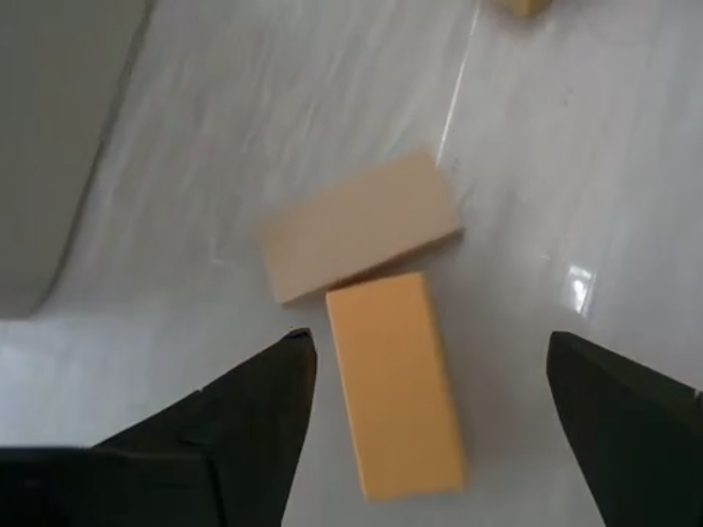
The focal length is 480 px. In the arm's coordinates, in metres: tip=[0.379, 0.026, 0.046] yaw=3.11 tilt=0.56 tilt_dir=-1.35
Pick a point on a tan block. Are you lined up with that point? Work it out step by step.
Tan block: at (359, 229)
Where the gripper would land: (441, 352)
Gap right in the image ≈ -0.023 m
Gap up in the image ≈ 0.037 m
Image right, in the arm's axes = (cos(yaw), sin(yaw)) = (cos(3.11), sin(3.11)) = (-1.000, 0.032)
Image up, in the arm's axes = (-sin(yaw), cos(yaw)) = (-0.032, -1.000)
Move = gap right × image right + gap up × image up = -0.023 × (-1.000, 0.032) + 0.037 × (-0.032, -1.000) = (0.022, -0.038) m
Goal = tip + move = (0.379, 0.026) + (0.022, -0.038) = (0.401, -0.012) m
Length of the move = √(0.022² + (-0.038)²) = 0.044 m
Lined up (within 0.02 m)? 0.044 ≥ 0.02, so no
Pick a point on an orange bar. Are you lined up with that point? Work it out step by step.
Orange bar: at (394, 388)
Where the gripper would land: (441, 352)
Gap right in the image ≈ -0.014 m
Gap up in the image ≈ -0.009 m
Image right, in the arm's axes = (cos(yaw), sin(yaw)) = (cos(3.11), sin(3.11)) = (-1.000, 0.032)
Image up, in the arm's axes = (-sin(yaw), cos(yaw)) = (-0.032, -1.000)
Move = gap right × image right + gap up × image up = -0.014 × (-1.000, 0.032) + (-0.009) × (-0.032, -1.000) = (0.014, 0.009) m
Goal = tip + move = (0.379, 0.026) + (0.014, 0.009) = (0.393, 0.035) m
Length of the move = √(0.014² + 0.009²) = 0.017 m
Lined up (within 0.02 m)? 0.017 < 0.02, so yes
